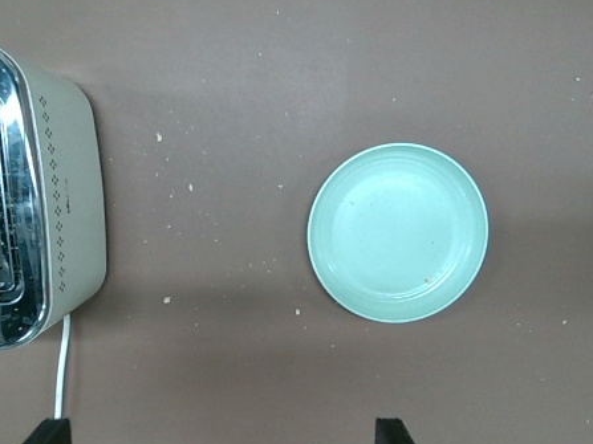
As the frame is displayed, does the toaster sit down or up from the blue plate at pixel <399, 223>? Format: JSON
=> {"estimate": "up"}
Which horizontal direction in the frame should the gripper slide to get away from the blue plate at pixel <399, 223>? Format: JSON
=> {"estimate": "left"}
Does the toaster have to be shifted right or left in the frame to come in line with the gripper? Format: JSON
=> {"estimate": "right"}
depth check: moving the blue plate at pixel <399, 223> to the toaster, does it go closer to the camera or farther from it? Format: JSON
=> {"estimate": "closer"}
